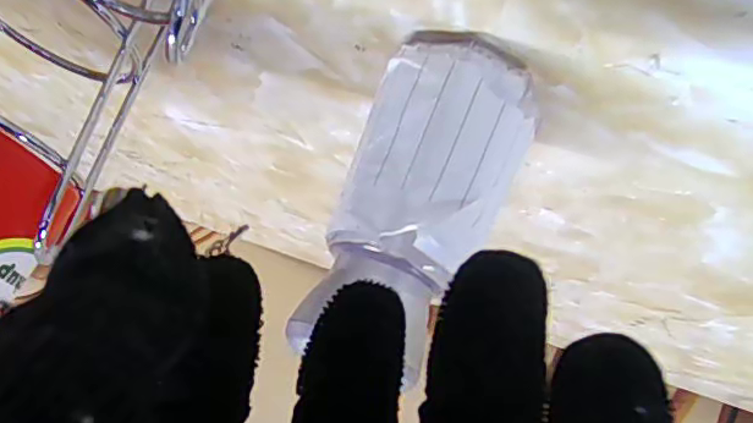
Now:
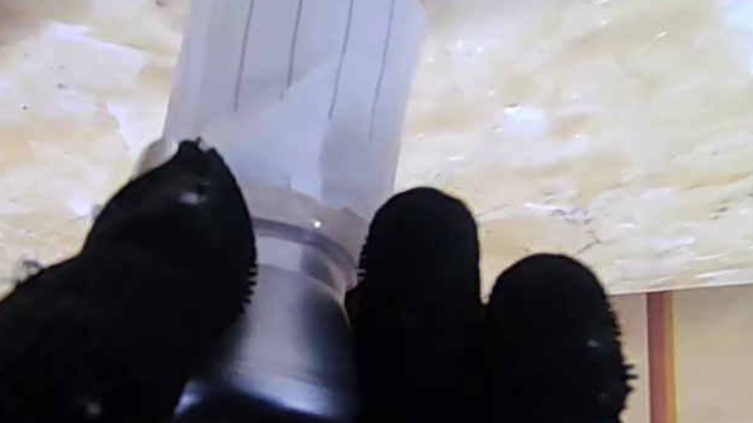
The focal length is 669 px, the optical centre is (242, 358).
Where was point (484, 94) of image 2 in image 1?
[534, 195]
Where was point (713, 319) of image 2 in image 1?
hidden
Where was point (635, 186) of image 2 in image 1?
[594, 285]
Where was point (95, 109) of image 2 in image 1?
[250, 70]
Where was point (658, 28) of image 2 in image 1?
[662, 214]
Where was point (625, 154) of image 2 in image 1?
[599, 266]
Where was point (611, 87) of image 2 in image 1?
[615, 229]
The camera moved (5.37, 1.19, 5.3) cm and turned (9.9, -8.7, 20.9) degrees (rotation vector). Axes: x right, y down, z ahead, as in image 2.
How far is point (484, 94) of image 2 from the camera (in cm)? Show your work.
Same point in image 1: (534, 195)
Lens distortion: small
Without the rotation = (534, 195) rotated by (-9.9, 8.7, -20.9) degrees = (585, 190)
Shift in x = 585 - 484 = 101 px
Pixels from centre = 585 - 242 = 343 px
Depth = (focal length * move right - pixels from centre * move ahead) / shift = (669 * 5.37 - 343 * 5.3) / 101 = (3592.53 - 1817.9) / 101 = 1774.63 / 101 = 17.6 cm
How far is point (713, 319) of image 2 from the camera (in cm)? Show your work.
Same point in image 1: hidden, so can't triangulate
Estimated depth ≈ 32.9 cm
